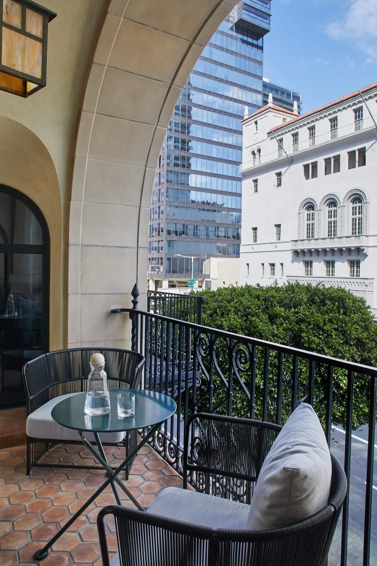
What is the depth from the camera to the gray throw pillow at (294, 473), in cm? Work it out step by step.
Edges: (307, 403), (276, 526)
Real size across the line of sight ≈ 31.2 cm
Size in pixels = √((307 − 276)² + (526 − 403)²) = 127 px
Focal length ≈ 380 px
Depth = focal length × real size ÷ size in pixels = 380 × 31.2 ÷ 127 = 93.4 cm
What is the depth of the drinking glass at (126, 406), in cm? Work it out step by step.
Edges: (125, 392), (125, 417)
Real size across the line of sight ≈ 12.7 cm
Size in pixels = 417 − 392 = 25 px
Depth = focal length × real size ÷ size in pixels = 380 × 12.7 ÷ 25 = 193.0 cm
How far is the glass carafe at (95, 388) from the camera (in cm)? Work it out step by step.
Edges: (97, 353), (97, 415)
Real size across the line of sight ≈ 32.1 cm
Size in pixels = 415 − 353 = 62 px
Depth = focal length × real size ÷ size in pixels = 380 × 32.1 ÷ 62 = 196.7 cm
